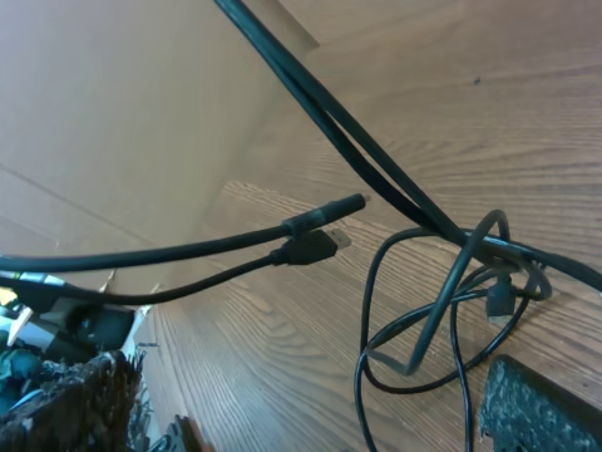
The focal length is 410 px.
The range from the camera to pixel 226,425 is fifty-three centimetres.
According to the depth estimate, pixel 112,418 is nine centimetres from the camera.
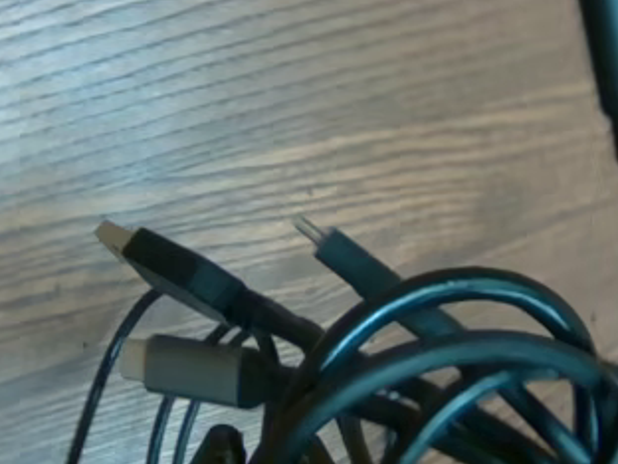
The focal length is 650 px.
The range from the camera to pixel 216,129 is thirty-one centimetres.
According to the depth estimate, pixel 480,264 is thirty-eight centimetres from the camera.
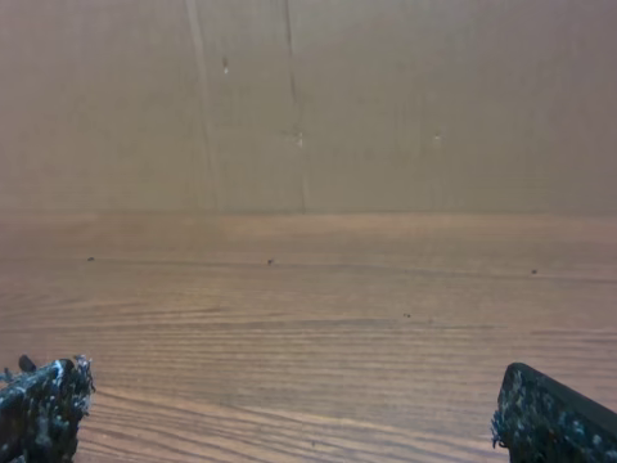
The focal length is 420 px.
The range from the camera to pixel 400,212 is sixty-two centimetres.
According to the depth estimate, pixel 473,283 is forty-four centimetres from the camera.
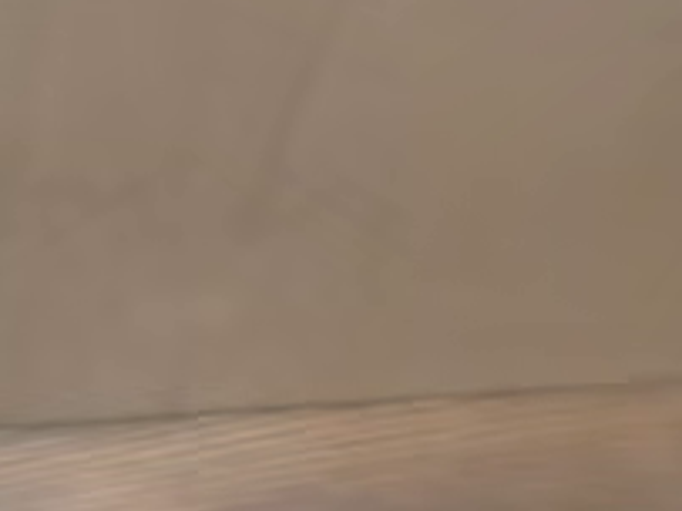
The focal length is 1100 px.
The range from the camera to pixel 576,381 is ninety-two centimetres.
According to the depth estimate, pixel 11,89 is fifty-two centimetres from the camera.
